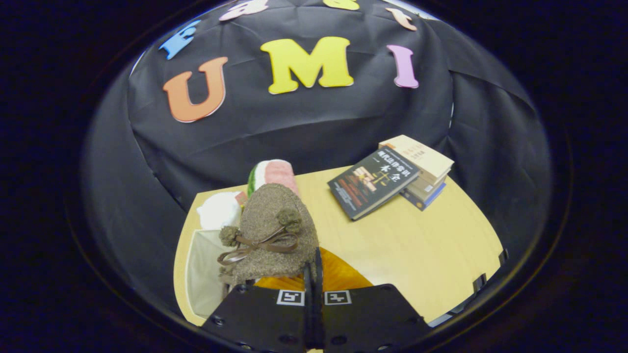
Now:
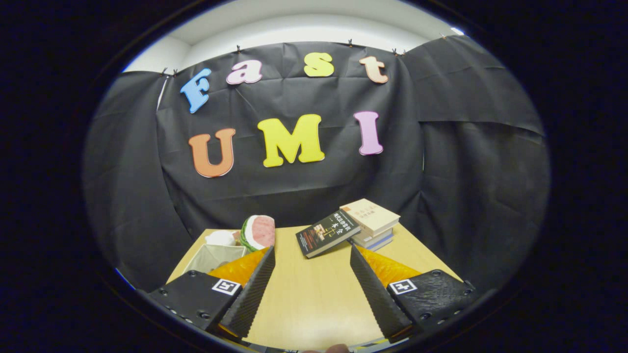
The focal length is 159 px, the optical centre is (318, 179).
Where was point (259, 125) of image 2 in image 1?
[263, 47]
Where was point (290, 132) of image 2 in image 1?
[308, 53]
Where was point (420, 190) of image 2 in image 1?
[447, 136]
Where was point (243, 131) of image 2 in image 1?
[239, 57]
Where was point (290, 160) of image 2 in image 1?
[308, 83]
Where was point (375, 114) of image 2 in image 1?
[409, 51]
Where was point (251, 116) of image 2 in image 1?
[252, 40]
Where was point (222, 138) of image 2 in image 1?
[209, 70]
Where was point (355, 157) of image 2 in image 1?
[390, 87]
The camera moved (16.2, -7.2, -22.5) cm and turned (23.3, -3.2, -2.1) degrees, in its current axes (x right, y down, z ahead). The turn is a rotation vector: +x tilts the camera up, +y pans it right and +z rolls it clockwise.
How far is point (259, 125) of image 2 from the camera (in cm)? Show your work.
Same point in image 1: (263, 47)
Lens distortion: too large to triangulate
Estimated depth ≈ 80.4 cm
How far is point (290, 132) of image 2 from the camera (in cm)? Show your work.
Same point in image 1: (308, 53)
Lens distortion: too large to triangulate
Estimated depth ≈ 84.5 cm
